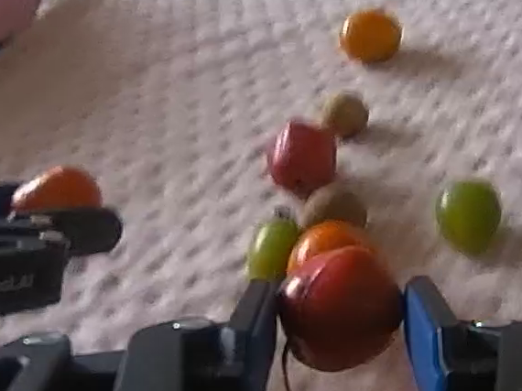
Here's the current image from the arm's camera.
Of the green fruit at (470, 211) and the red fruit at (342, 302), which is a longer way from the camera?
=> The green fruit is more distant.
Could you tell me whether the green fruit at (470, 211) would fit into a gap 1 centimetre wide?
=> no
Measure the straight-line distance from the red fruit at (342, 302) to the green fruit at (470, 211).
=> That's roughly 13.8 centimetres.
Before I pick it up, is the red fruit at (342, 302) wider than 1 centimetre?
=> yes
